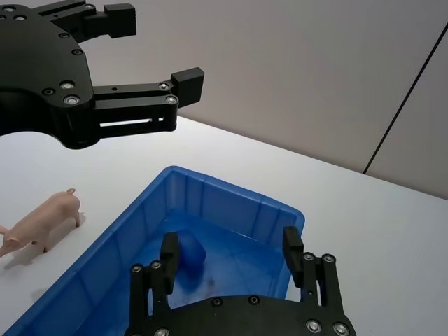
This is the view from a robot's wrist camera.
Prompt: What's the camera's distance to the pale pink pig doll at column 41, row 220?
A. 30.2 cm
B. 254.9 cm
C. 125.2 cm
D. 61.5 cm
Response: A

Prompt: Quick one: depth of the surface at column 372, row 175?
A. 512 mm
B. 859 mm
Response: A

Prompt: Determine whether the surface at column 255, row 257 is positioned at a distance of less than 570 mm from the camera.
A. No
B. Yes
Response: B

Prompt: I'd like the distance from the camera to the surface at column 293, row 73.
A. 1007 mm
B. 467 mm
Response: B

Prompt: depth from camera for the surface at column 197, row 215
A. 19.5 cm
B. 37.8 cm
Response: B

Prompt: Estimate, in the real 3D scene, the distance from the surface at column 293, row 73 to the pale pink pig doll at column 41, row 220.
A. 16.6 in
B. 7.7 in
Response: A

